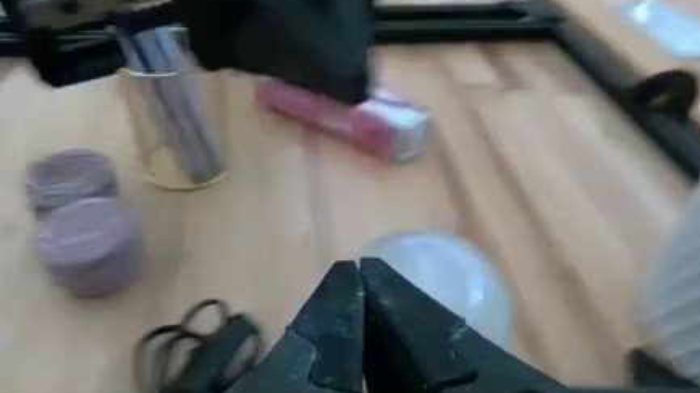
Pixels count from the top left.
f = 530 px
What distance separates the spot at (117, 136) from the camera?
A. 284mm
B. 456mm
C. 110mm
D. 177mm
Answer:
B. 456mm
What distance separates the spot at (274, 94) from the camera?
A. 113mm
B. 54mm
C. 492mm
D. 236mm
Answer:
C. 492mm
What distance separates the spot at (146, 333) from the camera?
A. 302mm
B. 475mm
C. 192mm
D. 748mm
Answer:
A. 302mm
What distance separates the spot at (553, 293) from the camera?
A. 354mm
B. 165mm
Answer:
A. 354mm
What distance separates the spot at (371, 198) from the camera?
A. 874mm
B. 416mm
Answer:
B. 416mm
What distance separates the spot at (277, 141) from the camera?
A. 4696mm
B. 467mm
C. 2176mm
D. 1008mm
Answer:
B. 467mm
